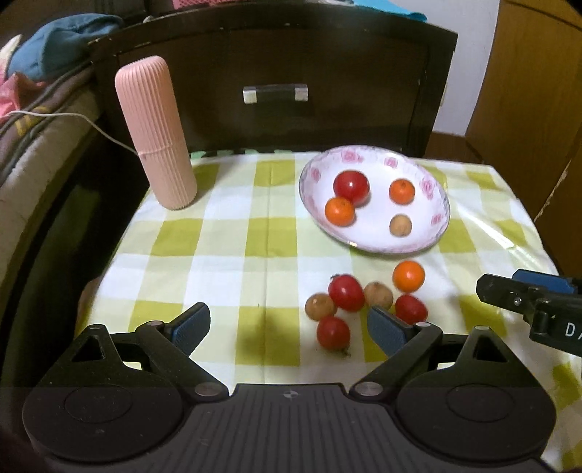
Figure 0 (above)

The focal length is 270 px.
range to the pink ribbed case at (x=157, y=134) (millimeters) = 244
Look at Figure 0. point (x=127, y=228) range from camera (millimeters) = 314
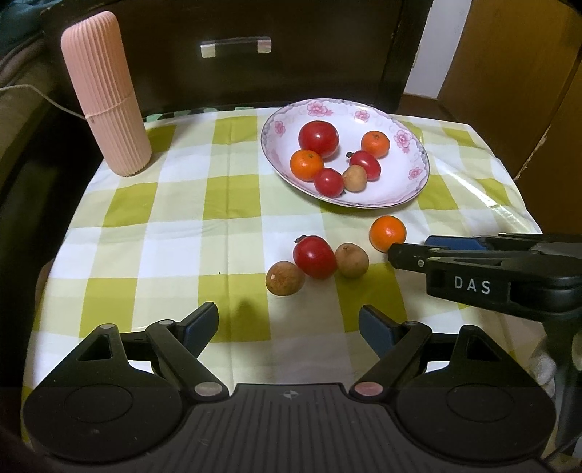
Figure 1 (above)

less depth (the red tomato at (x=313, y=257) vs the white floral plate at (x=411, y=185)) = red tomato
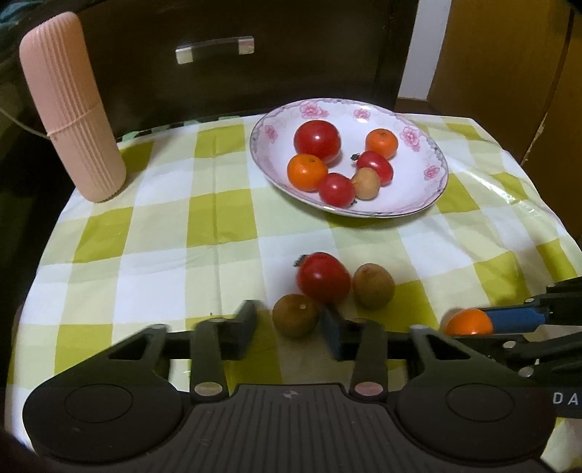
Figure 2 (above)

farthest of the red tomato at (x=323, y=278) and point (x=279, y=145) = point (x=279, y=145)
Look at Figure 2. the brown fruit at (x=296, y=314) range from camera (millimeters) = 150
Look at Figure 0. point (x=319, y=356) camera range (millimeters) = 221
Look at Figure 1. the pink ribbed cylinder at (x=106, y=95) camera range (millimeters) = 182
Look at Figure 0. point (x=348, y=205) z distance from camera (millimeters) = 288
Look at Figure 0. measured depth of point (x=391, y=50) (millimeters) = 299
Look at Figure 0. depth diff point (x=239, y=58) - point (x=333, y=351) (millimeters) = 80
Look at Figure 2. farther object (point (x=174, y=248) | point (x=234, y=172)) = point (x=234, y=172)
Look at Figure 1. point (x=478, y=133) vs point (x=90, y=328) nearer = point (x=90, y=328)
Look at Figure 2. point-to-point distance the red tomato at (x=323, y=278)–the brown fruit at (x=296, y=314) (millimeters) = 28
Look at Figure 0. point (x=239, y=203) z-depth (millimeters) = 335
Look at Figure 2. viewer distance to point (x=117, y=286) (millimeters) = 174
